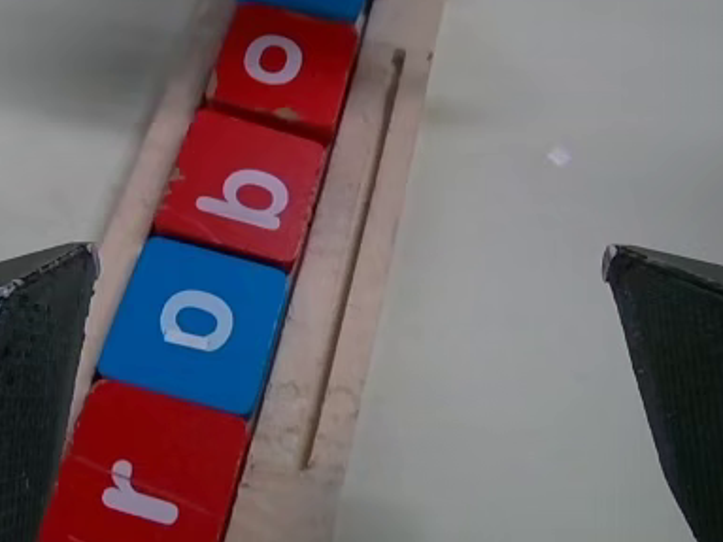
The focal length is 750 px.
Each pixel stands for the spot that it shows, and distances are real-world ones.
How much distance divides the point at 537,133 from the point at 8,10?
13.7 centimetres

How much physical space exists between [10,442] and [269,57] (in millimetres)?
124

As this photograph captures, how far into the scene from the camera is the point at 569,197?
7.11 inches

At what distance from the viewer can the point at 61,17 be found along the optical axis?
17.9 cm

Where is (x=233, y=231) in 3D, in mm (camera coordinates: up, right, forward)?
(8, -27, 156)

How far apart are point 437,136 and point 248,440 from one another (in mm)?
85

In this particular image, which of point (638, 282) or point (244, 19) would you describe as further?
point (244, 19)

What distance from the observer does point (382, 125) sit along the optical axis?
7.07 inches

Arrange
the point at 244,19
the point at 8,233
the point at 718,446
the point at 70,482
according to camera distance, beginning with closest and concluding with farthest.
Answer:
1. the point at 718,446
2. the point at 70,482
3. the point at 8,233
4. the point at 244,19

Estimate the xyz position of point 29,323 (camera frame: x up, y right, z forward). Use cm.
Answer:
(-0.6, -3.6, 7.8)

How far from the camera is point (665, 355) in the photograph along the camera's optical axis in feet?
0.307

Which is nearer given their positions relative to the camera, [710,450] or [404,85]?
[710,450]

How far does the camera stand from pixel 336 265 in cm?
16.2

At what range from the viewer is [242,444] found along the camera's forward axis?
0.140 m

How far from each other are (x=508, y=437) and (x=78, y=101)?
4.83 inches

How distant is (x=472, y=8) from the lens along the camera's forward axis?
0.654 feet

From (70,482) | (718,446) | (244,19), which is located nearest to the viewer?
(718,446)

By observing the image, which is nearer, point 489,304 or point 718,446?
point 718,446

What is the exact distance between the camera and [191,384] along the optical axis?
0.142 meters

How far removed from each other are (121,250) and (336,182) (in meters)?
0.051

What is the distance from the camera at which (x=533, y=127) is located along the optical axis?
0.187 metres

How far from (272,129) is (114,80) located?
0.043 meters

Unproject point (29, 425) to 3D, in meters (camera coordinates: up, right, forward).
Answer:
(-0.017, -0.036, 0.078)
